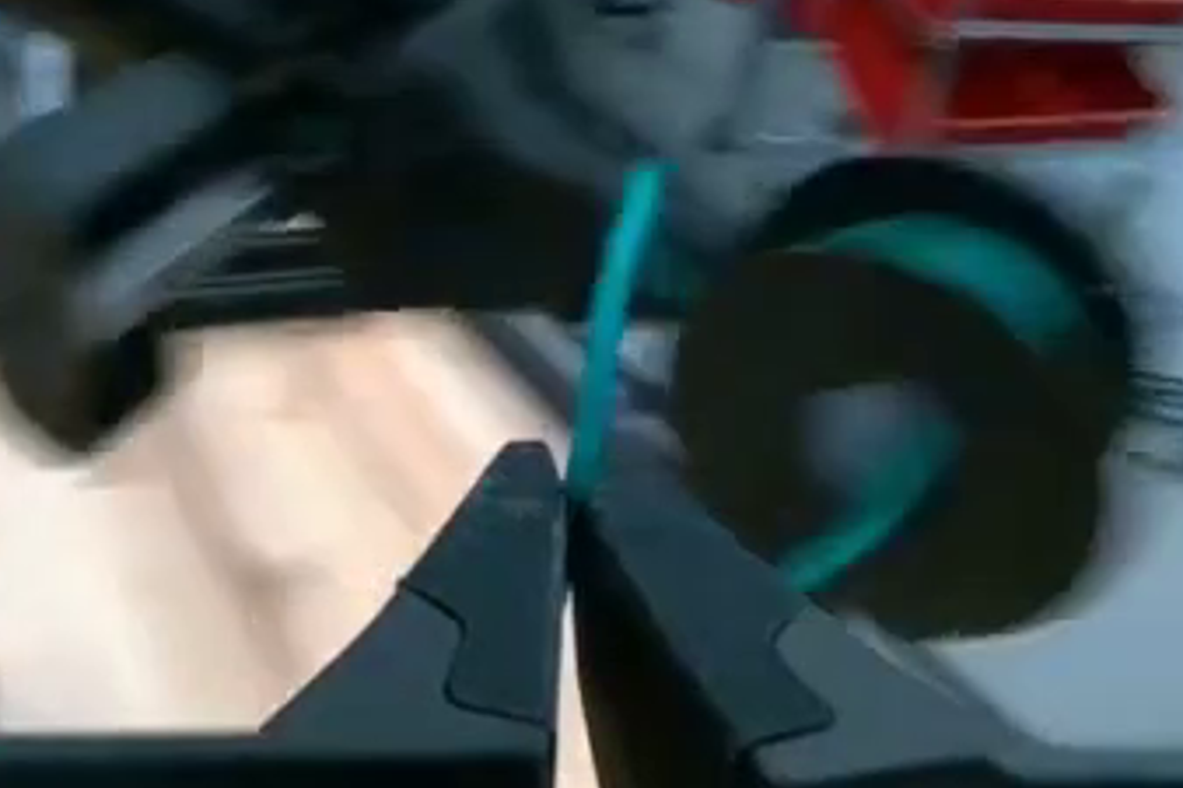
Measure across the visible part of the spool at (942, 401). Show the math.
Real size ≈ 5.7 cm
Opposite edges: (679, 345), (1110, 438)
Size in the image = √((1110 − 679)² + (438 − 345)²) = 441 px
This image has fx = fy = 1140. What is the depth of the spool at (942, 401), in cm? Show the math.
Distance = focal length × real size ÷ size in the image = 1140 × 5.7 ÷ 441 = 14.7 cm
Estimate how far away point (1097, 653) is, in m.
1.67
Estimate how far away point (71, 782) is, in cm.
3.4
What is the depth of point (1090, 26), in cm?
300.5
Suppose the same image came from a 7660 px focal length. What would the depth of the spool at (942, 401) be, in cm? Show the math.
Distance = focal length × real size ÷ size in the image = 7660 × 5.7 ÷ 441 = 99.0 cm
